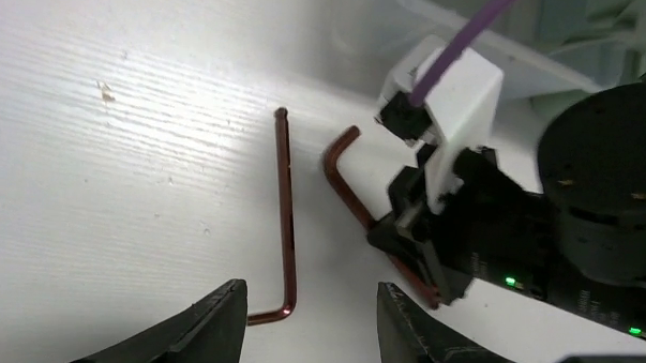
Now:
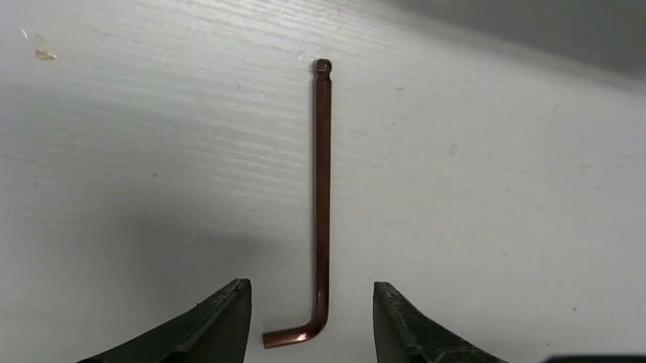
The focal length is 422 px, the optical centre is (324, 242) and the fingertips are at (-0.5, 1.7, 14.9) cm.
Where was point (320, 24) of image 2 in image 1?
[278, 88]
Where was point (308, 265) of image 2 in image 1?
[279, 256]
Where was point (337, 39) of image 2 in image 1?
[289, 98]
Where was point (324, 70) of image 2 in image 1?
[283, 114]
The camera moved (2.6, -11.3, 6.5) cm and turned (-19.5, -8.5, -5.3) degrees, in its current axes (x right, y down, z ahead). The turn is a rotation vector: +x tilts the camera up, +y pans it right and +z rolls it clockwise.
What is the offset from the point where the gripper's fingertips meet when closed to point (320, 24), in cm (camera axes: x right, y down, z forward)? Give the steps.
Match in image 1: (278, 88)
Lens distortion: small
Without the rotation = (278, 88) rotated by (19.5, 8.5, 5.3) degrees = (363, -107)
Disparity in y = -107 - 24 = -131 px
Pixels from centre = -107 - 242 = -349 px
Depth = (focal length * move down - pixels from centre * move ahead) / disparity = (422 * (-11.3) - (-349) * 6.5) / (-131) = (-4768.6 - (-2268.5)) / (-131) = -2500.1 / (-131) = 19.1 cm
Right of the camera = (x - centre x) * depth / focal length = (320 - 324) * 19.1 / 422 = -0.2 cm
Down from the camera = (y - centre y) * depth / focal length = (24 - 242) * 19.1 / 422 = -9.9 cm
Offset = (right, down, depth) - fingertips = (-0.2, -9.9, 19.1) - (-0.5, 1.7, 14.9) = (0.3, -11.6, 4.2) cm
If I closed now, would that point be between the fingertips? no
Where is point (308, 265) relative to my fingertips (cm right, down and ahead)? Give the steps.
Match in image 1: (279, 256)
Lens distortion: small
Without the rotation = (279, 256) rotated by (19.5, 8.5, 5.3) degrees = (347, 107)
Disparity in y = 107 - 265 = -158 px
Pixels from centre = 107 - 242 = -135 px
Depth = (focal length * move down - pixels from centre * move ahead) / disparity = (422 * (-11.3) - (-135) * 6.5) / (-158) = (-4768.6 - (-877.5)) / (-158) = -3891.1 / (-158) = 24.6 cm
Right of the camera = (x - centre x) * depth / focal length = (308 - 324) * 24.6 / 422 = -0.9 cm
Down from the camera = (y - centre y) * depth / focal length = (265 - 242) * 24.6 / 422 = 1.3 cm
Offset = (right, down, depth) - fingertips = (-0.9, 1.3, 24.6) - (-0.5, 1.7, 14.9) = (-0.4, -0.4, 9.7) cm
If I closed now, would that point be between the fingertips? no
